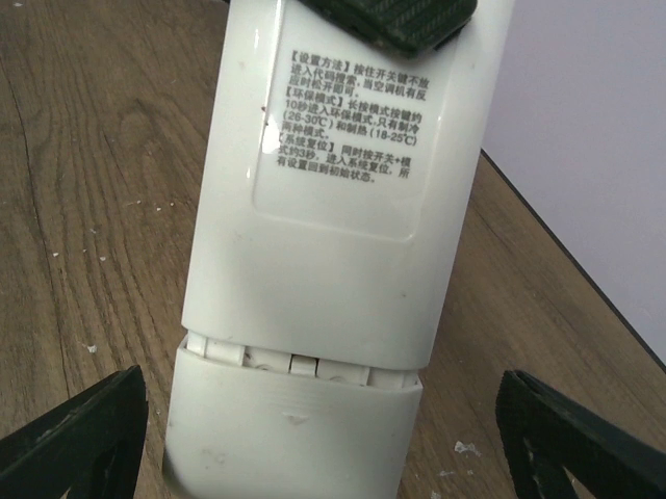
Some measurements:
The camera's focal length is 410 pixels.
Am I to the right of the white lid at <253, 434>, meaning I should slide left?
yes
